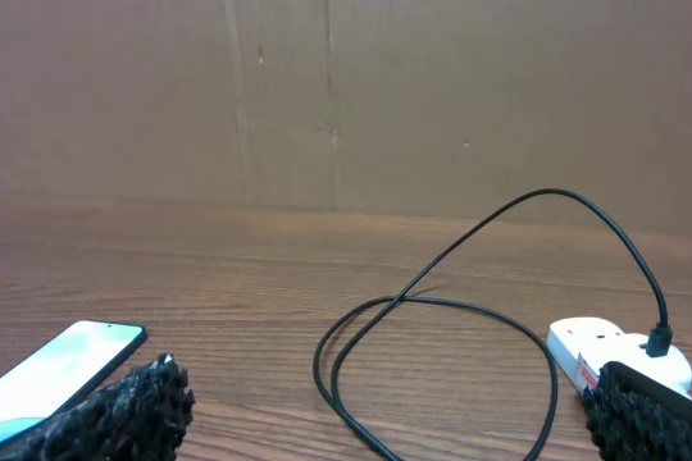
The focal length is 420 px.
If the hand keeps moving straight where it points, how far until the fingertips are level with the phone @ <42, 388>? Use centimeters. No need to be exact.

16cm ahead.

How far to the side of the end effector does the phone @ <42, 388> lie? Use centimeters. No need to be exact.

Around 27cm left.

